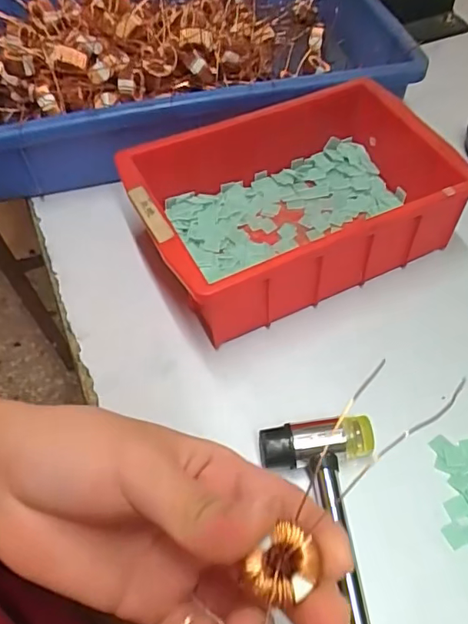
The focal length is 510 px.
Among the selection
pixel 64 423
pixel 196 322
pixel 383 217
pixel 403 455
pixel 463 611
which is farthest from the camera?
pixel 196 322

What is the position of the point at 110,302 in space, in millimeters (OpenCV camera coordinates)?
(-80, -5, 350)

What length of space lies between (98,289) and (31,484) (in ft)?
0.667

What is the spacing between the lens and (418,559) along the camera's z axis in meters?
0.242

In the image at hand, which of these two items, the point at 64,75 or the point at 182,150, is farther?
the point at 64,75

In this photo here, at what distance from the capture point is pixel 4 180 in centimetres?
39.3

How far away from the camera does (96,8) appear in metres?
0.448

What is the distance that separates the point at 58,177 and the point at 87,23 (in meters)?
0.148

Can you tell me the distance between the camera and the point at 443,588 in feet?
0.768

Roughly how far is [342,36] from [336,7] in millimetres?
25

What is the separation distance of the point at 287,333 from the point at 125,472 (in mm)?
184

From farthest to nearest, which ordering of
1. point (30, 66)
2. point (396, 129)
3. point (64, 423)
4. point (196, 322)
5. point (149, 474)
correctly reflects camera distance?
point (30, 66), point (396, 129), point (196, 322), point (64, 423), point (149, 474)

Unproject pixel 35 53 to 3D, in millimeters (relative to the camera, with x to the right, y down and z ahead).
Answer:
(-144, -188, 409)

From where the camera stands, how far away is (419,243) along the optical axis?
13.27 inches

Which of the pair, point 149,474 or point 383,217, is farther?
point 383,217

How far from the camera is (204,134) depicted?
0.351m

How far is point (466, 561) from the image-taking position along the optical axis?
0.239 m

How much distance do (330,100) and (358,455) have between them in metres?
0.250

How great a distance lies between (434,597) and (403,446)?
7.6 centimetres

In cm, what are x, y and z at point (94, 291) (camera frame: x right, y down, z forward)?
(-9.3, -1.2, 36.0)

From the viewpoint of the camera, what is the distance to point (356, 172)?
1.284 ft

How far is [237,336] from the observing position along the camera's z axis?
0.326m

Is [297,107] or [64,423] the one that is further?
[297,107]
